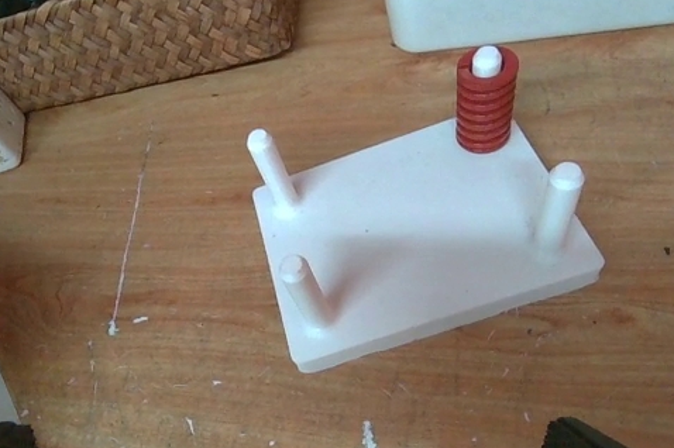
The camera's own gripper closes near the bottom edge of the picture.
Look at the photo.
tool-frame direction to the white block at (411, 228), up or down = down
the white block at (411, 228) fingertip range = 22.0cm
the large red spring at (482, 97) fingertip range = 23.6cm
